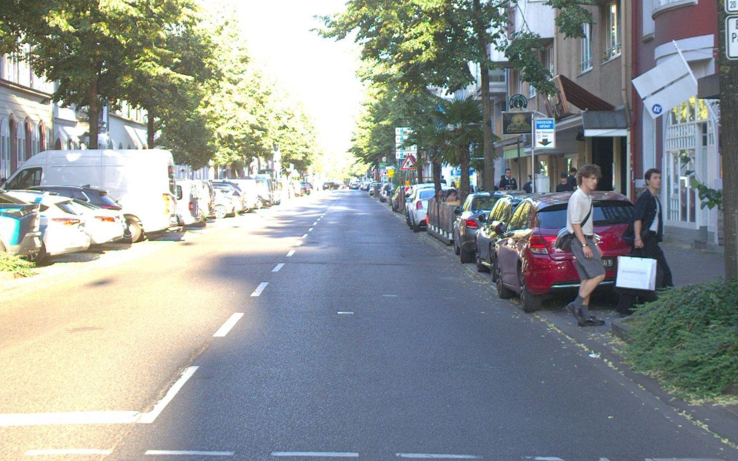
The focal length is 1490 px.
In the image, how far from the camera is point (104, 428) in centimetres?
938

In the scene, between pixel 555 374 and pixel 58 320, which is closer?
pixel 555 374

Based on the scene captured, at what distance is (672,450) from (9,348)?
25.2 feet

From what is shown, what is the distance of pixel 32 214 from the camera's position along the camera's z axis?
2779 centimetres

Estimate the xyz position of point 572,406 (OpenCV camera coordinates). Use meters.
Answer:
(1.49, 1.28, 10.94)

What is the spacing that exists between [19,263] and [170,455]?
713 inches

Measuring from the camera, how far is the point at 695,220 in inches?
1296

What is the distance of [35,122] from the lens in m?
56.2

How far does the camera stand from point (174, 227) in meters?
42.0

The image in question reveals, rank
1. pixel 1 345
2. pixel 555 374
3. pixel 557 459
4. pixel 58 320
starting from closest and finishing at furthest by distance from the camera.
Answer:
pixel 557 459
pixel 555 374
pixel 1 345
pixel 58 320

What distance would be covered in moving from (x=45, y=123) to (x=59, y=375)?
47.2 meters

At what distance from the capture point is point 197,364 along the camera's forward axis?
12987 mm

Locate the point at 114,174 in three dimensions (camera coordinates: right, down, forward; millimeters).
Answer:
(-7101, -1558, 41640)

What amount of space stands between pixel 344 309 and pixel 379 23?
17447 mm

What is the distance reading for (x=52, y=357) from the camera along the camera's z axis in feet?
44.9

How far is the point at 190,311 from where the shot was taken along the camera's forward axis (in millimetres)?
18824

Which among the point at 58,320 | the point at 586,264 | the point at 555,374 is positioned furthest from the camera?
the point at 58,320

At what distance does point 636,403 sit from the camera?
11116 mm

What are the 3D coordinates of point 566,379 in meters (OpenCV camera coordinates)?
(1.63, 1.23, 12.39)

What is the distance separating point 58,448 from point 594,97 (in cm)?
3527

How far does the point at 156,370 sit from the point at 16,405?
204cm

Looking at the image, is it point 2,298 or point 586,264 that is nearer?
point 586,264
